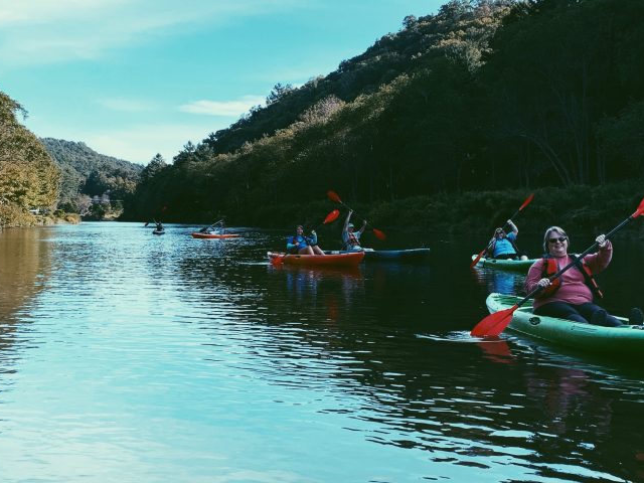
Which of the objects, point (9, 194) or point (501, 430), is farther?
point (9, 194)

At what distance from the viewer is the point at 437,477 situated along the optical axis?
5.57 meters

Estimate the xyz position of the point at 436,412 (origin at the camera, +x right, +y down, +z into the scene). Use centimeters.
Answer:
(113, 169, 734)

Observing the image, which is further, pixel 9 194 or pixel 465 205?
pixel 9 194

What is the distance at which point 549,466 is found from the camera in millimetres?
5793

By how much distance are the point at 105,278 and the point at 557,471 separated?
58.5 feet

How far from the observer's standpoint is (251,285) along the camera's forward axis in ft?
65.5

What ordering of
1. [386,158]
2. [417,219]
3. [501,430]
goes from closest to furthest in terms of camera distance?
[501,430]
[417,219]
[386,158]

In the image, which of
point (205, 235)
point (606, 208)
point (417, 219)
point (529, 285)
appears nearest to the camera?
point (529, 285)

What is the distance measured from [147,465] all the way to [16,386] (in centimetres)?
312

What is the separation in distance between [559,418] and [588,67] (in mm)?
46345

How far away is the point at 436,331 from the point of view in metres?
12.2

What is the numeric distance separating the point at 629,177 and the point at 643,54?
11.5 m

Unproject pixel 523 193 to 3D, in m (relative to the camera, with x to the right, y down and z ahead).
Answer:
(13.79, -3.27, 50.78)

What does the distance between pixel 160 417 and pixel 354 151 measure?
228ft

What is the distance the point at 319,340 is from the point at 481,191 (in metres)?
49.6

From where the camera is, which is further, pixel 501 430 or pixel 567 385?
pixel 567 385

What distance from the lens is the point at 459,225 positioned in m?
54.4

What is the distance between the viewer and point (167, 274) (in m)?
23.1

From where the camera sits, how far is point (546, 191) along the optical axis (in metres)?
48.5

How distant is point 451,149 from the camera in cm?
6264

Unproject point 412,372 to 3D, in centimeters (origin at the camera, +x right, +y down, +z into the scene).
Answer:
(111, 162, 913)

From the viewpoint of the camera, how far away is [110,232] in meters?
68.4
